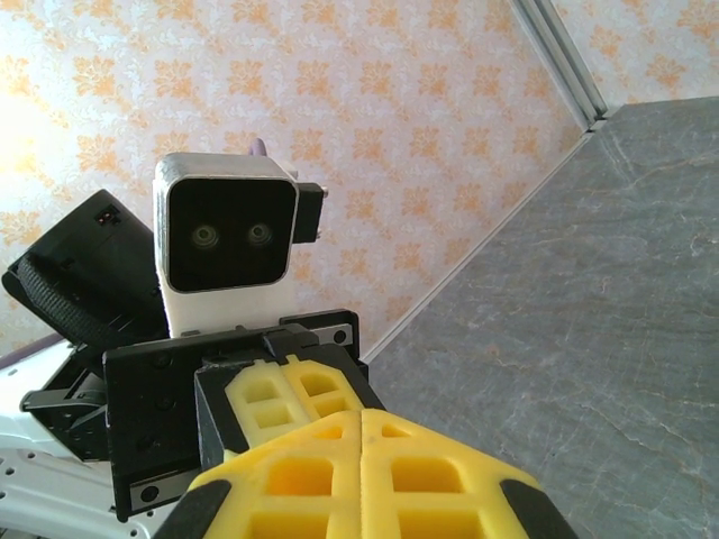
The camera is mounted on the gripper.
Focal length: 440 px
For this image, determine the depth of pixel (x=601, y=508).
Approximately 32.6 cm

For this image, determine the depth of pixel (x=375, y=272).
Approximately 74.2 cm

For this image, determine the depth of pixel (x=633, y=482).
Approximately 32.4 cm

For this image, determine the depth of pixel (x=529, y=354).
Approximately 47.2 cm

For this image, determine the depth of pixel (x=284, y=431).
Approximately 11.9 cm

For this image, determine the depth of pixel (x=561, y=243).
Approximately 56.0 cm

